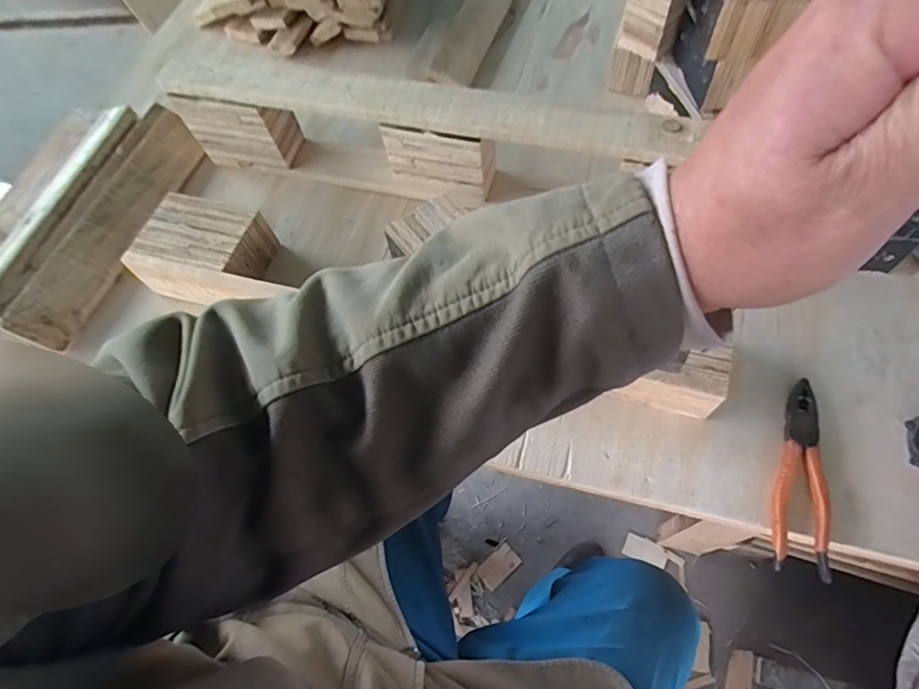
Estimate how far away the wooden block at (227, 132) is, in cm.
68.5
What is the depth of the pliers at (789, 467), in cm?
49.4
